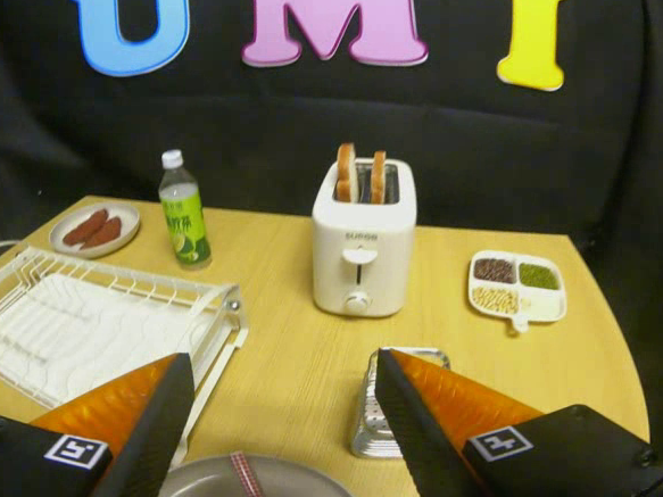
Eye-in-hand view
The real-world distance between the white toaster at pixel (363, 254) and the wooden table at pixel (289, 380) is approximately 188 millimeters.
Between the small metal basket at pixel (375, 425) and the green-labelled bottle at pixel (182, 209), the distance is 423 millimeters.
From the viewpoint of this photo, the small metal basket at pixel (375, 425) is 286 millimeters away.
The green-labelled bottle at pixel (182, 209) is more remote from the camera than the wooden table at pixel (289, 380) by 111 millimeters.
